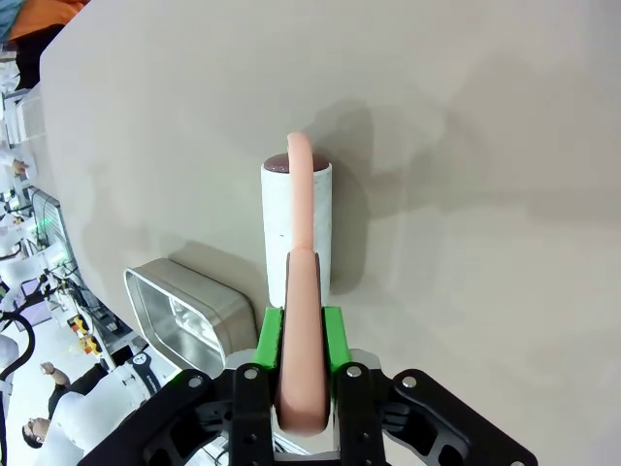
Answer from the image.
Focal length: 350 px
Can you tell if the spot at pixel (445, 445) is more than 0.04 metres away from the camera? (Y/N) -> Y
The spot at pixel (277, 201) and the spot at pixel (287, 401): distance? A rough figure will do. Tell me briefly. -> Close to 0.12 metres.
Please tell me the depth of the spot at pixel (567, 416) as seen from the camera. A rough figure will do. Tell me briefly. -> Depth: 0.18 metres.
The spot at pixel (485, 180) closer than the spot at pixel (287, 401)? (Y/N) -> N
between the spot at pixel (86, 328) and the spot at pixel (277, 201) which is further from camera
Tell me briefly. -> My answer is the spot at pixel (86, 328).
